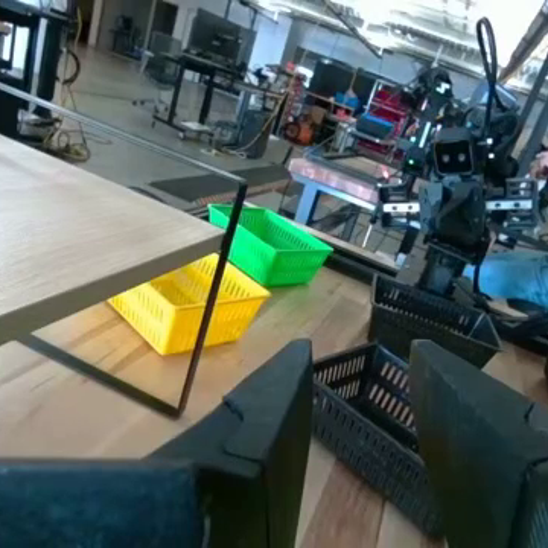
[request] If the camera swivels sideways, in which direction, right or left, does the black basket near [363, 426] get centred before it is lost?
A. left B. right
[reply] B
[request] Turning the camera which way, left or right, would fail to move the black basket near [363, 426] toward the centre of the frame?
A. left B. right
[reply] A
